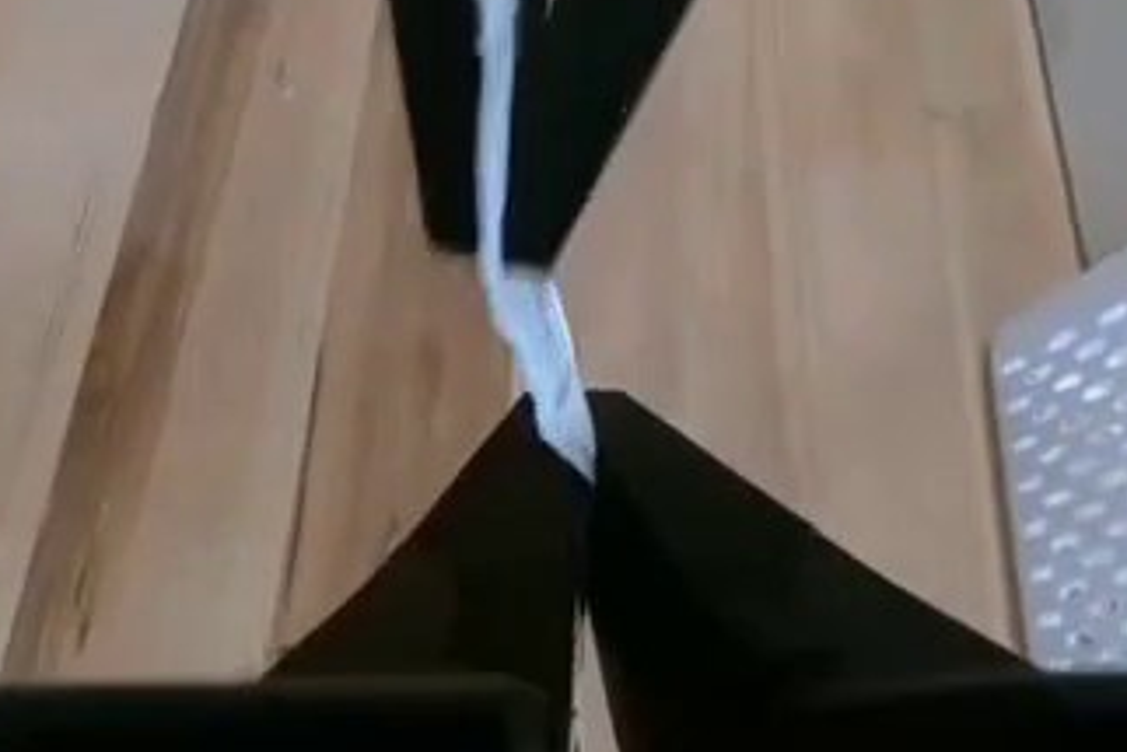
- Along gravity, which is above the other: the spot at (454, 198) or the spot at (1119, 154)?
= spot at (454, 198)
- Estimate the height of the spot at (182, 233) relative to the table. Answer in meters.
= 0.000
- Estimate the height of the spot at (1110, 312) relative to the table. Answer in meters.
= 0.047
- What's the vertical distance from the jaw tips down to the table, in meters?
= 0.122
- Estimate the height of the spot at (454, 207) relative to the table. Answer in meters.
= 0.139
